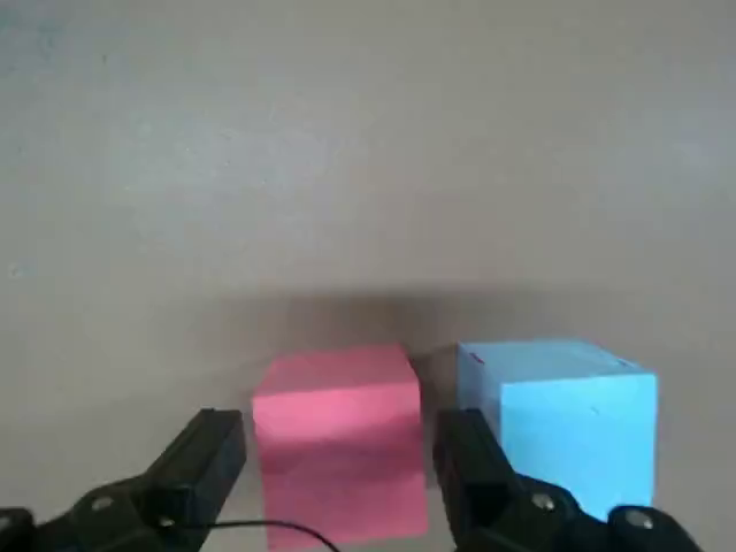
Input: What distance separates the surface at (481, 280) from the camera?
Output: 21.6 centimeters
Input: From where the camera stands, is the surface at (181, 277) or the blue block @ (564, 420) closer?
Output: the blue block @ (564, 420)
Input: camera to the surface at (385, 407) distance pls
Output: 15.5 centimeters
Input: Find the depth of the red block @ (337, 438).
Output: 15.5 centimeters
